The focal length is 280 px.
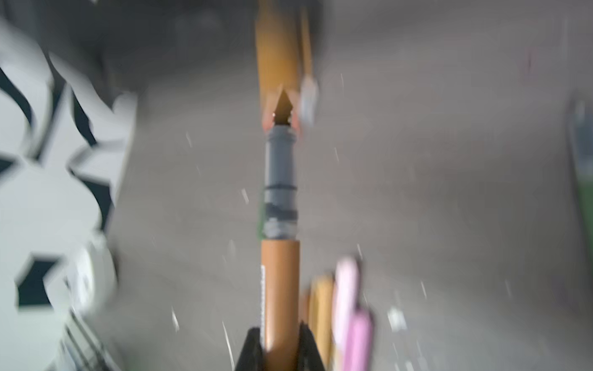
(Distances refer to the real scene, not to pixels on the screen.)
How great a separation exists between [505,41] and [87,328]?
0.711 metres

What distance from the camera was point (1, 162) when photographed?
1.607 ft

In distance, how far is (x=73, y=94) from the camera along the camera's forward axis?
567 millimetres

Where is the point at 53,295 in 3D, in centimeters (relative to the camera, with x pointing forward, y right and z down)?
(56.0, -50.9, 21.5)

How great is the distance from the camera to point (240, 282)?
298mm

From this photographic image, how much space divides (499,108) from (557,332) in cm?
12.3

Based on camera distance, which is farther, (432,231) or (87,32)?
(432,231)

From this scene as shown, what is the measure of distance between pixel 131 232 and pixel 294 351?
1.661 feet

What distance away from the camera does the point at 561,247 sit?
0.160 metres

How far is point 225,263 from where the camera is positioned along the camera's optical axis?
320mm

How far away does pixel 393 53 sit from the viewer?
0.249 metres

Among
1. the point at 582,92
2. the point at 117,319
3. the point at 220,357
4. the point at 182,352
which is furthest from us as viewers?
the point at 117,319

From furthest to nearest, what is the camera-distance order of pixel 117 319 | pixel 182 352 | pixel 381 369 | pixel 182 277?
pixel 117 319, pixel 182 277, pixel 182 352, pixel 381 369

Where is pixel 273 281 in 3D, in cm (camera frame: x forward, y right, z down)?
(7.9, -0.7, 2.5)

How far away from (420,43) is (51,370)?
2.766 ft

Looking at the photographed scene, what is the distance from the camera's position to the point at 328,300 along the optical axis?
22.4 centimetres

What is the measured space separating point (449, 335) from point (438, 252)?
0.047 meters

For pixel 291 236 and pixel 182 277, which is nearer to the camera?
pixel 291 236

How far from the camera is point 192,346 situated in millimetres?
322

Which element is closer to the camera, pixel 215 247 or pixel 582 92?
pixel 582 92

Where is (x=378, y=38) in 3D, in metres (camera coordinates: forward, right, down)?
(0.262, 0.074, -0.126)

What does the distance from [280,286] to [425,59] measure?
221 mm

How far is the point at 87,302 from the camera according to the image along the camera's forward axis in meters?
0.457
